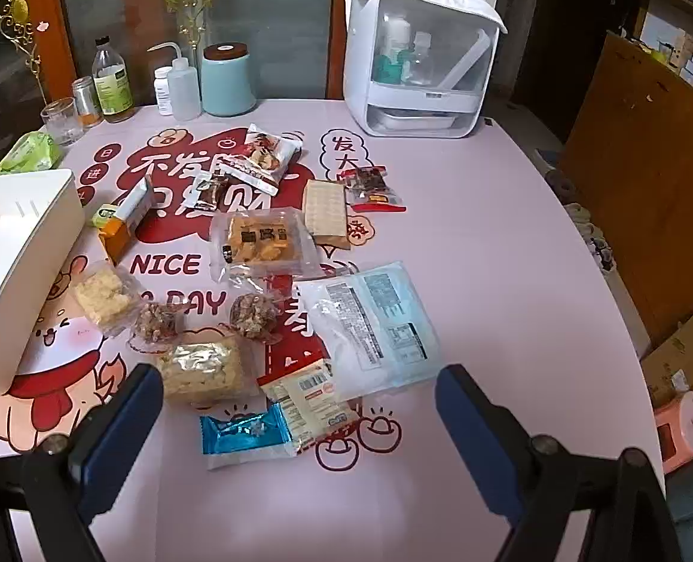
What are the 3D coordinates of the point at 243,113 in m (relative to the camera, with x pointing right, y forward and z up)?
(-0.202, 0.661, 0.339)

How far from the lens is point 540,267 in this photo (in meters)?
0.49

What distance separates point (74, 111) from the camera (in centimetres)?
54.6

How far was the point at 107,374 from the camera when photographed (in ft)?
1.03

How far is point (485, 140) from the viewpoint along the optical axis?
70.3 cm

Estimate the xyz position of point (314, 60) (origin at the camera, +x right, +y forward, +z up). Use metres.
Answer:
(-0.058, 0.697, 0.484)

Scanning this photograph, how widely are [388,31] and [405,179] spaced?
25.3 cm

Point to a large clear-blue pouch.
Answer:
[370, 326]

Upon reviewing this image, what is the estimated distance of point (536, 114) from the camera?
277.0 centimetres

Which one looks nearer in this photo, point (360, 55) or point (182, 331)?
point (182, 331)

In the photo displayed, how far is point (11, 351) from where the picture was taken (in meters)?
0.27

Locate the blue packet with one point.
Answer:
[246,432]

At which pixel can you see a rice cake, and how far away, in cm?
[205, 369], 31.1 cm

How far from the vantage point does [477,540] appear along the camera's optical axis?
0.877ft

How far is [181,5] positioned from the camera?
1.743ft

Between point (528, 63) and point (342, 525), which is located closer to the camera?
point (342, 525)

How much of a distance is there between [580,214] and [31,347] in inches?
93.71

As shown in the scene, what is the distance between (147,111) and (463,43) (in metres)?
0.66

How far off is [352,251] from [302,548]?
345mm
